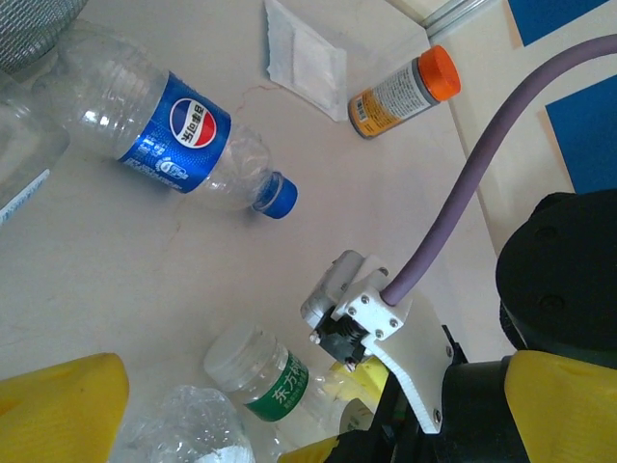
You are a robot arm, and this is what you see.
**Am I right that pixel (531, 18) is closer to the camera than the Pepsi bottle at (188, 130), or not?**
no

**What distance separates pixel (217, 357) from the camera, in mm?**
About 218mm.

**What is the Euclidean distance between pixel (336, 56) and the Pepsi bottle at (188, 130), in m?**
0.281m

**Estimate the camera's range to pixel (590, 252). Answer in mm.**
About 108mm from the camera.

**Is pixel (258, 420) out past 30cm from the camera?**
no

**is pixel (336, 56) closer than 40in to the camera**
yes

